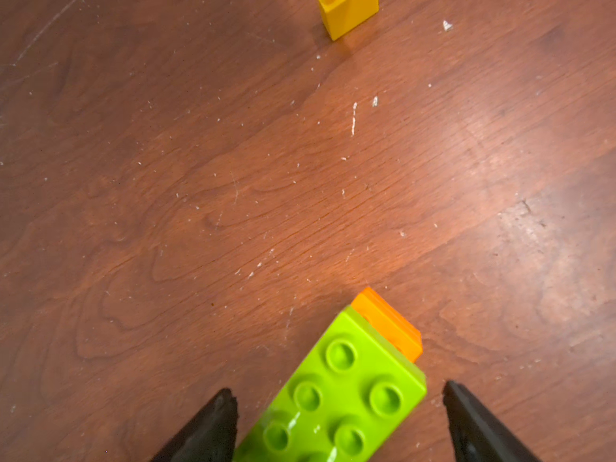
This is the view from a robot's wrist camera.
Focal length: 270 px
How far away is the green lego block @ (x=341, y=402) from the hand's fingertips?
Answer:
Looks like 0.018 m.
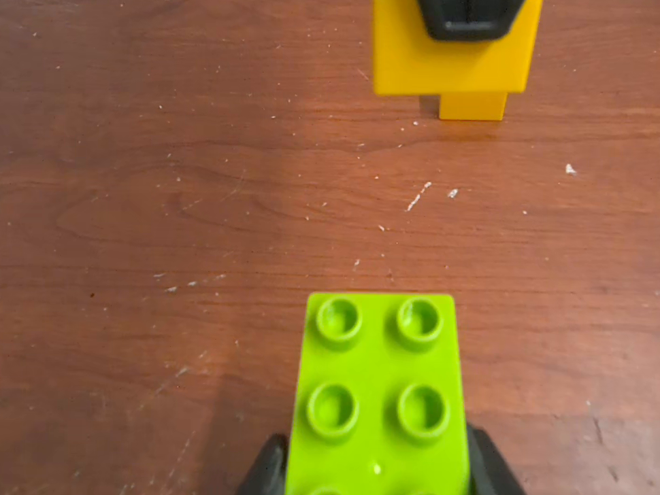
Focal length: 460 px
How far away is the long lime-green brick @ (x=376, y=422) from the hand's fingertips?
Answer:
Looks like 0.011 m.
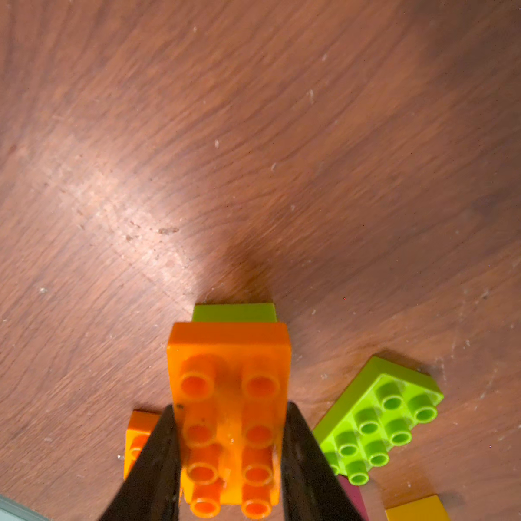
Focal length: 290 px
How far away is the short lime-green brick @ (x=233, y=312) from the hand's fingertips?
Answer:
Looks like 0.034 m.
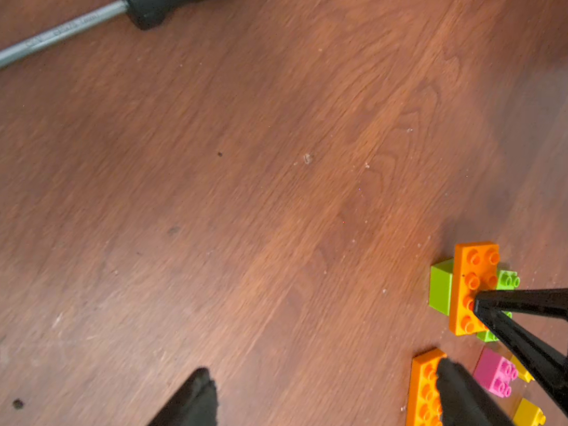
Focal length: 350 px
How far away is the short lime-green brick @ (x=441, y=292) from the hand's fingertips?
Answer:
Looks like 0.197 m.
